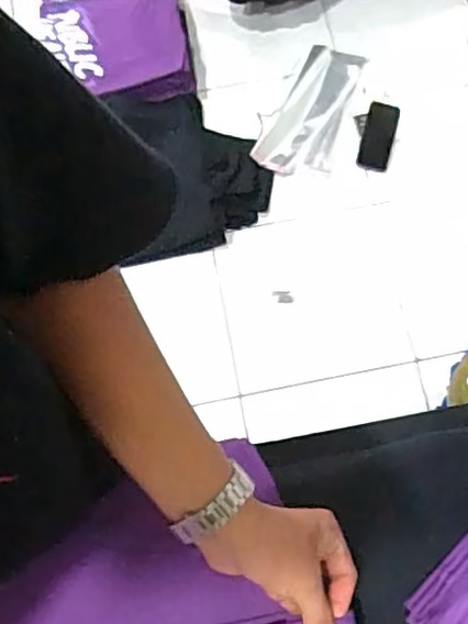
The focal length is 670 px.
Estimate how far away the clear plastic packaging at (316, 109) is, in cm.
166.8
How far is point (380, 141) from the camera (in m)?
1.604
